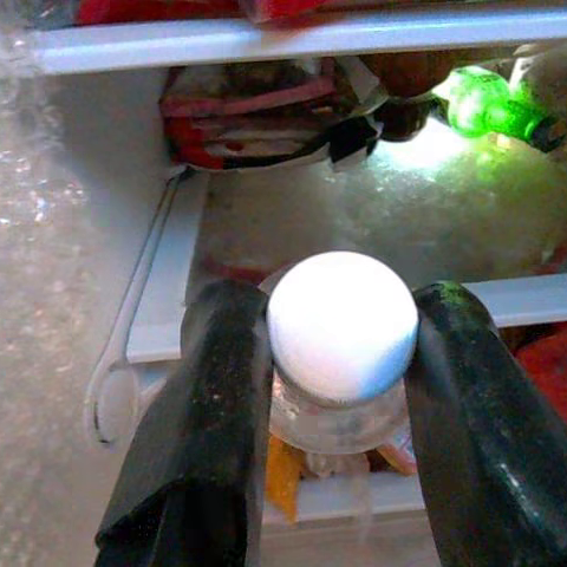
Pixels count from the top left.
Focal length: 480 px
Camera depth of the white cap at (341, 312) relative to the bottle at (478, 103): closer.
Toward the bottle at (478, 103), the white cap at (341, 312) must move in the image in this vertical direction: up.
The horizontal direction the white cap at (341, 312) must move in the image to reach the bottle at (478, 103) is right.
